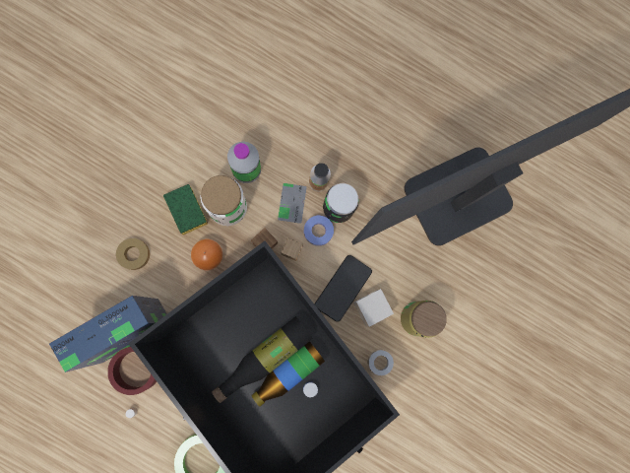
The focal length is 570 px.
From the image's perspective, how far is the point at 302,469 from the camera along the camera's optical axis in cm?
114.1

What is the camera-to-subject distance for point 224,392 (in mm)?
1191

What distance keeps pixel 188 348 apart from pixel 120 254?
247 millimetres

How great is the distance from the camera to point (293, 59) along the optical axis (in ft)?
4.42

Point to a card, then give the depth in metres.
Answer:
(291, 203), 1.299 metres

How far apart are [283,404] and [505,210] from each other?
662mm

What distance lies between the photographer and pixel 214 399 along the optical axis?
1.23m

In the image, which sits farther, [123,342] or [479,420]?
[479,420]

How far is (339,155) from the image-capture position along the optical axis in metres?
1.32

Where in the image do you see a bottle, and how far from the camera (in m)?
[244, 162], 1.177 m

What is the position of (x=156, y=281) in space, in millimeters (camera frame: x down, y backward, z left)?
(97, -1261, 344)

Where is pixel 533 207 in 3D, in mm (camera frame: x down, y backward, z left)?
(-68, -1326, -511)

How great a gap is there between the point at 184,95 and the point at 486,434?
3.330ft

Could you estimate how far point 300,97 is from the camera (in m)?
1.33

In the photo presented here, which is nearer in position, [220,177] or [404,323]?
[220,177]

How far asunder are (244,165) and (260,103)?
0.705ft

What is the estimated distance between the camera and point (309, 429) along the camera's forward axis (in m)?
1.23

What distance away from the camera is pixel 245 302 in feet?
4.14
